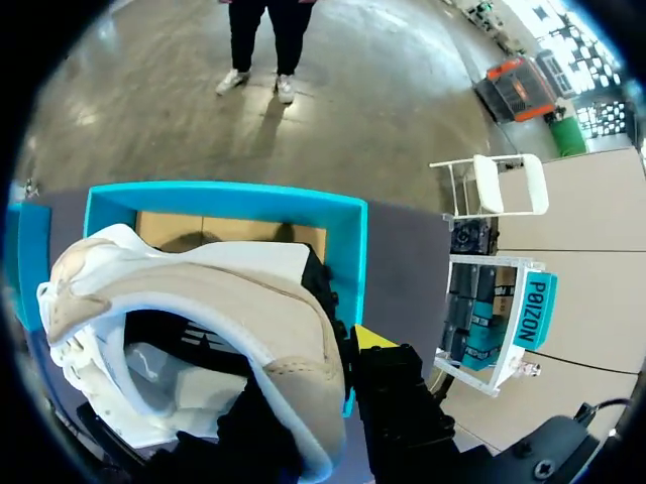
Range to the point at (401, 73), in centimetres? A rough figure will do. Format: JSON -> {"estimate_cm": 142}
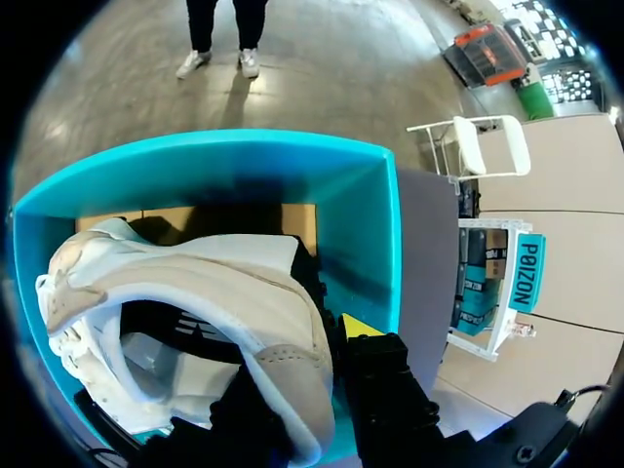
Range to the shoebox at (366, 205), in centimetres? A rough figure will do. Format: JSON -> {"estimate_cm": 14}
